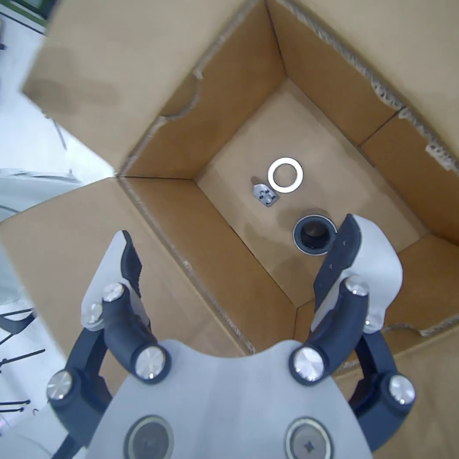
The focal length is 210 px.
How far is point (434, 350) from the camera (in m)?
0.142
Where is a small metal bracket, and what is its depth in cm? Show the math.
Pixel: (264, 194)
Edges: (253, 184), (275, 202)
Apparent size = √((275 − 253)² + (202 − 184)²) = 28 px
Physical size ≈ 4.5 cm
Distance = focal length × physical size / apparent size = 210 × 4.5 / 28 = 33.8 cm
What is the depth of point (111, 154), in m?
0.224
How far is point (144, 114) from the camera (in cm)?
20.3
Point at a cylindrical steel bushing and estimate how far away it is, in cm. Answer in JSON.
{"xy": [313, 235], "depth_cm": 31.0}
